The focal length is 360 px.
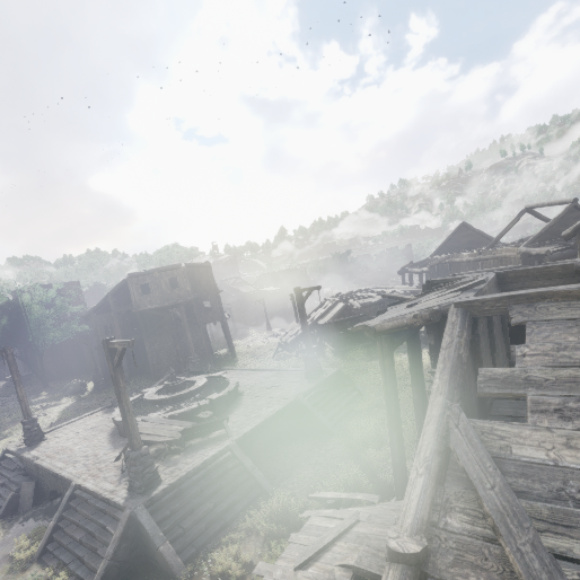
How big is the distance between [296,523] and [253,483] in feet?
7.76

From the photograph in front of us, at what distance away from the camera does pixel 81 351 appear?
4458cm

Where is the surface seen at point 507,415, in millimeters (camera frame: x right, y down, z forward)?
(5344, 3138, 8773)

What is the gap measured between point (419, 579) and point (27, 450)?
60.2 feet

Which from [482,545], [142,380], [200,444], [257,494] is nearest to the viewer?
[482,545]

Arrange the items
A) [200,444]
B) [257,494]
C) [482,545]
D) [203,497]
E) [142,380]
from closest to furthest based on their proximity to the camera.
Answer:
1. [482,545]
2. [203,497]
3. [257,494]
4. [200,444]
5. [142,380]

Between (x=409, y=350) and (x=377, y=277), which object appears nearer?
(x=409, y=350)

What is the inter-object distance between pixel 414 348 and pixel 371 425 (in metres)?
4.31

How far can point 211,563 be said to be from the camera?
30.1 ft

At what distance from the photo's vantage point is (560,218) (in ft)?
91.6

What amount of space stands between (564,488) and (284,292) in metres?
75.5

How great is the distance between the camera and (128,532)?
9.40m

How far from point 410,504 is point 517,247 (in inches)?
1109

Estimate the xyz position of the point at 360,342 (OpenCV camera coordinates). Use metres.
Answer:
(6.03, 4.65, 30.85)

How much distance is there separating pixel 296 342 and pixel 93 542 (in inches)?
953

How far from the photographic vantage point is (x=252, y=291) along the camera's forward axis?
229 feet

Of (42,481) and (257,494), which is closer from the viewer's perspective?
(257,494)

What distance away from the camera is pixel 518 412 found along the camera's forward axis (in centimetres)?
884

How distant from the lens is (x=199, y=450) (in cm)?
1269

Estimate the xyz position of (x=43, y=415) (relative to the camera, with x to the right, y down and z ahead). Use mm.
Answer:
(-18491, 9520, 26195)

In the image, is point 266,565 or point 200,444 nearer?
point 266,565

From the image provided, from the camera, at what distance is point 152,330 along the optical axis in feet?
104

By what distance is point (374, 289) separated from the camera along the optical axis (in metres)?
36.9
